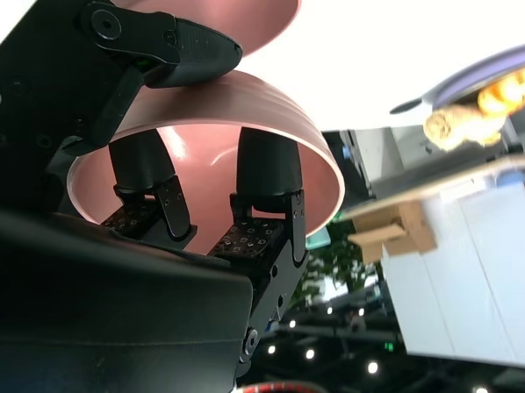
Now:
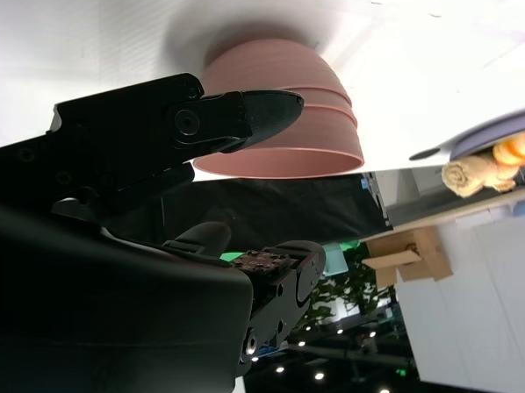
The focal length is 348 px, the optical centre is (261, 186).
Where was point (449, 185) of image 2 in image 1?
[432, 137]
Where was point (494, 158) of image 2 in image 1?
[479, 107]
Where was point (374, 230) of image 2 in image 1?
[357, 199]
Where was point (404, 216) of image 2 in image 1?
[389, 190]
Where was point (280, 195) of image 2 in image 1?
hidden
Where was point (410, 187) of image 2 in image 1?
[395, 161]
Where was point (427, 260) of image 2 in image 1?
[412, 234]
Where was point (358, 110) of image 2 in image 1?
[326, 39]
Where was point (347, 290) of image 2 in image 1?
[335, 269]
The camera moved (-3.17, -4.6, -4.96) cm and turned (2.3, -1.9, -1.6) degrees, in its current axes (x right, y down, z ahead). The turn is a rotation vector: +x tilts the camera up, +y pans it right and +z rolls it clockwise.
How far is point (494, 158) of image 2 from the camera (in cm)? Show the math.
Same point in image 1: (479, 107)
Lens distortion: small
Without the rotation = (479, 107) rotated by (-2.3, 1.9, 1.6) degrees = (496, 126)
Parallax in y = 126 - 158 = -32 px
Pixels from centre = 126 - 186 = -60 px
Depth = (focal length * move down - pixels from centre * move ahead) / parallax = (348 * (-4.6) - (-60) * (-4.96)) / (-32) = (-1600.8 - 297.6) / (-32) = -1898.4 / (-32) = 59.3 cm
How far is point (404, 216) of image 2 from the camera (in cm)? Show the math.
Same point in image 1: (389, 190)
Lens distortion: small
Without the rotation = (389, 190) rotated by (-2.3, 1.9, 1.6) degrees = (402, 208)
Parallax in y = 208 - 216 = -8 px, too small to triangulate
Estimated depth: about 190.1 cm
